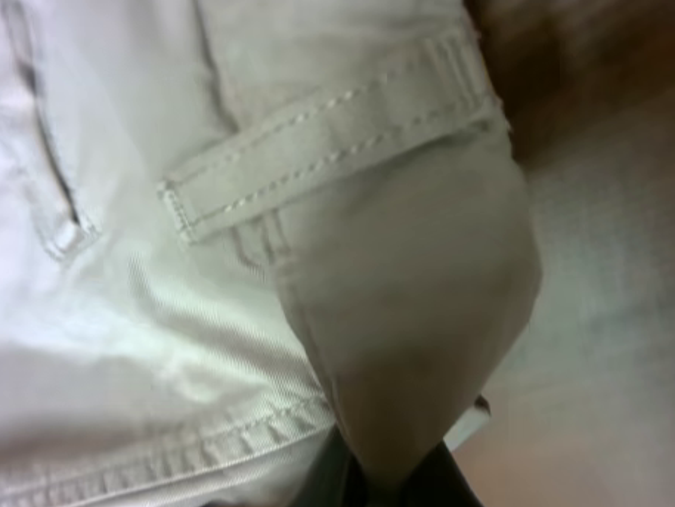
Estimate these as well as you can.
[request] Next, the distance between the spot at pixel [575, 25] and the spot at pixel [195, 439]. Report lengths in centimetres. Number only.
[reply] 18.0
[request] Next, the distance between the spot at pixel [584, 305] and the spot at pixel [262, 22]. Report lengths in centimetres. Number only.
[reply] 10.6
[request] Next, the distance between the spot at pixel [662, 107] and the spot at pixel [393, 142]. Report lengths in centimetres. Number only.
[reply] 5.7
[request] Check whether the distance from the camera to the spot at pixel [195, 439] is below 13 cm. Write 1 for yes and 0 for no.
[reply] 0
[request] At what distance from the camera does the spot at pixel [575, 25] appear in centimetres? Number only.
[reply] 9.1
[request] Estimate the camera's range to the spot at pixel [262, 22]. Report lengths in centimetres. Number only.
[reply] 11.7
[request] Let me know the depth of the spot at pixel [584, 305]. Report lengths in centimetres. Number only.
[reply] 11.8
